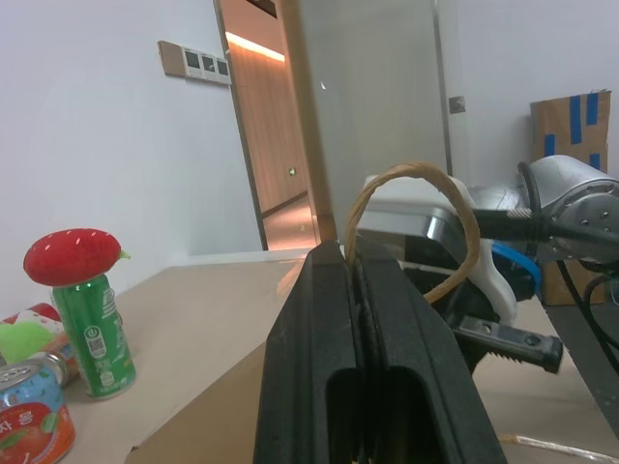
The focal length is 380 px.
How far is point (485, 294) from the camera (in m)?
0.19
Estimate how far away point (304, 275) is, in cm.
7.8
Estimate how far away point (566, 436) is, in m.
0.27
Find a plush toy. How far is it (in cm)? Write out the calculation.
Position in the image: (70, 256)
Edge pixels: (68, 230), (80, 281)
Size in pixels = sqrt((80 - 68)^2 + (281 - 230)^2) = 52 px
Real size ≈ 5.8 cm
Depth = focal length * real size / size in pixels = 380 * 5.8 / 52 = 42.4 cm
